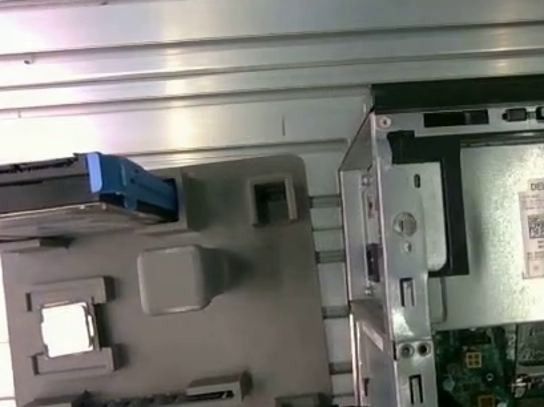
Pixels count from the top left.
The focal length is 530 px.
which farther the spot at [327, 274] vs the disk at [19, 188] - The spot at [327, 274]
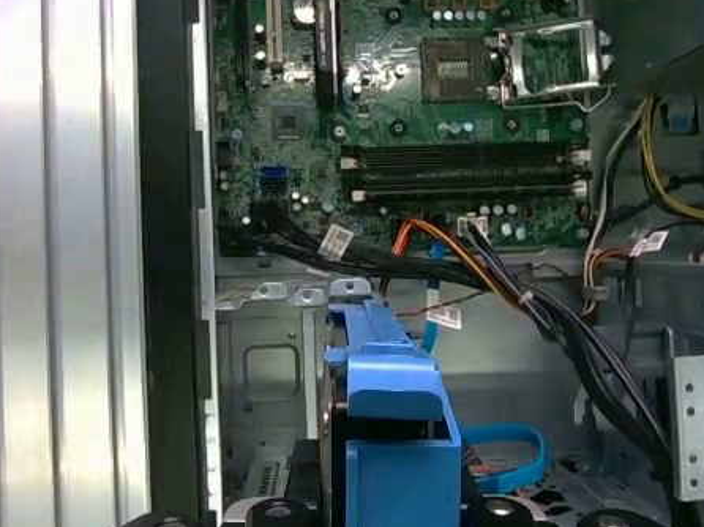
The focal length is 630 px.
which farther the grey bay floor at [264, 363] vs the spot at [180, 463] - The grey bay floor at [264, 363]
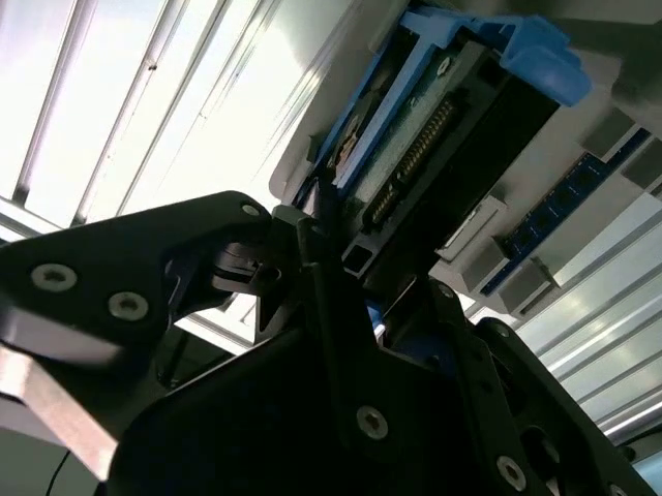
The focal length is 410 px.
which farther the spot at [115, 114] vs the disk at [434, 135] - The spot at [115, 114]
